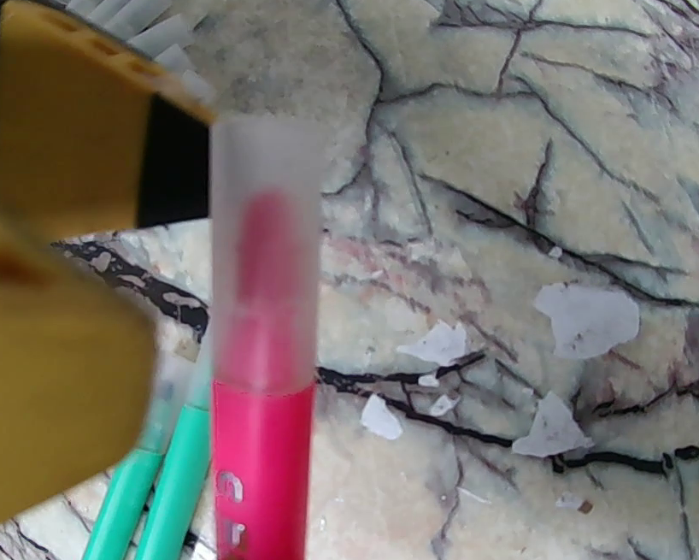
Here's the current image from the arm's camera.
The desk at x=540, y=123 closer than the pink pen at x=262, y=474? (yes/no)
no
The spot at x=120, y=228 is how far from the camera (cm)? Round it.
~11 centimetres
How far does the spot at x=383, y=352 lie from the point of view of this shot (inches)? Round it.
~7 inches
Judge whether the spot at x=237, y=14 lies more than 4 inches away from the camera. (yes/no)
yes
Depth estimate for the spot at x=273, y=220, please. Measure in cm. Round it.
~7 centimetres
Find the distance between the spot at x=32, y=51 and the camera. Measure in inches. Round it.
~4 inches
